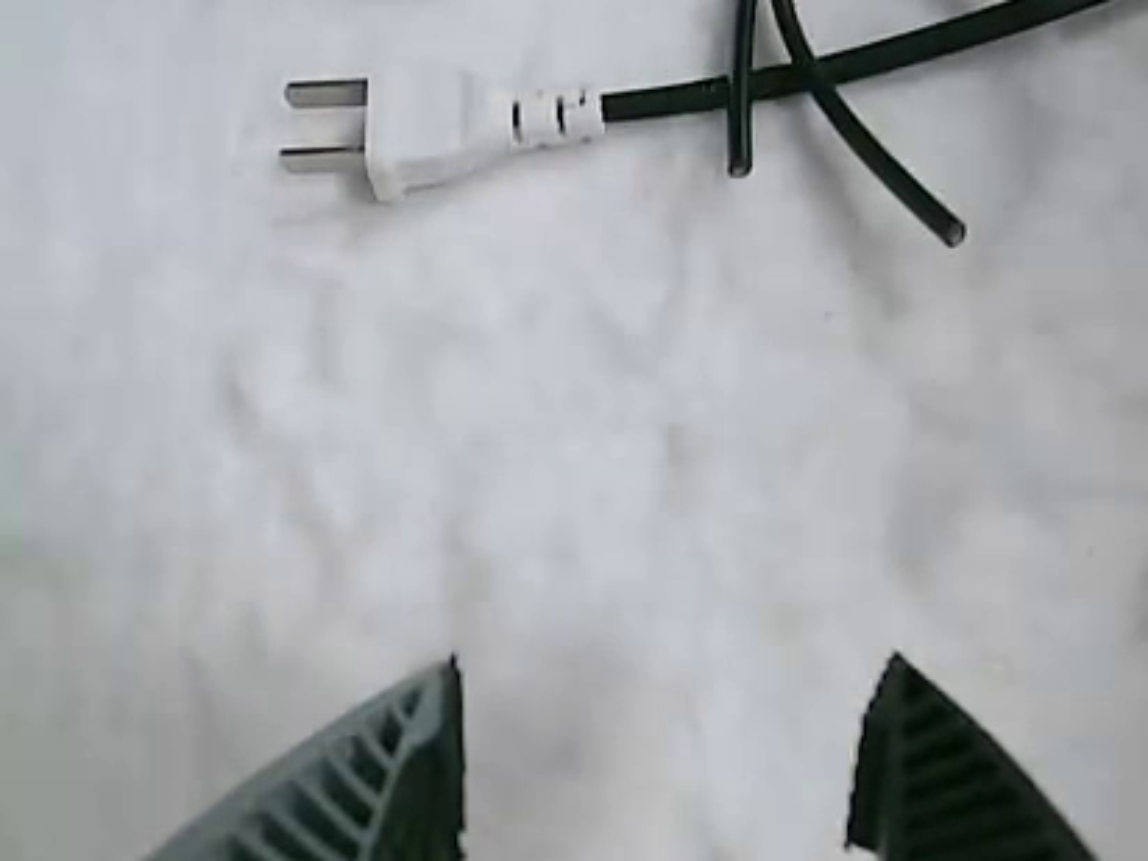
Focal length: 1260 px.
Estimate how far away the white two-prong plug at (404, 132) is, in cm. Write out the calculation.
Physical size: about 5.6 cm
Opposite edges: (283, 150), (601, 105)
Size in pixels = sqrt((601 - 283)^2 + (150 - 105)^2) = 321 px
Depth = focal length * physical size / size in pixels = 1260 * 5.6 / 321 = 22.0 cm
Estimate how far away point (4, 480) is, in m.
0.210
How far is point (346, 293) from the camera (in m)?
0.207
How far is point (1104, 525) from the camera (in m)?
0.170
